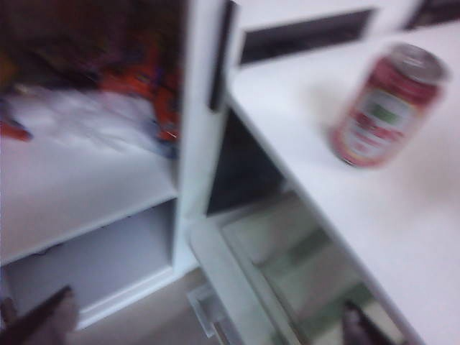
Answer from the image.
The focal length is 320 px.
can in view: True
